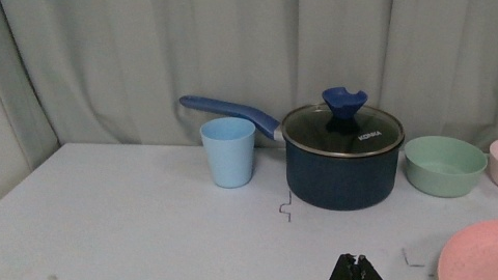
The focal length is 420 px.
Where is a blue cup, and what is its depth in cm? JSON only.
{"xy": [237, 149], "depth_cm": 56.2}
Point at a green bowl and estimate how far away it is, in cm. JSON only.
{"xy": [444, 174], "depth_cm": 56.3}
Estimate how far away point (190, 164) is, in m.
0.655
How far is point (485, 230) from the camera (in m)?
0.476
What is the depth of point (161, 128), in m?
0.677
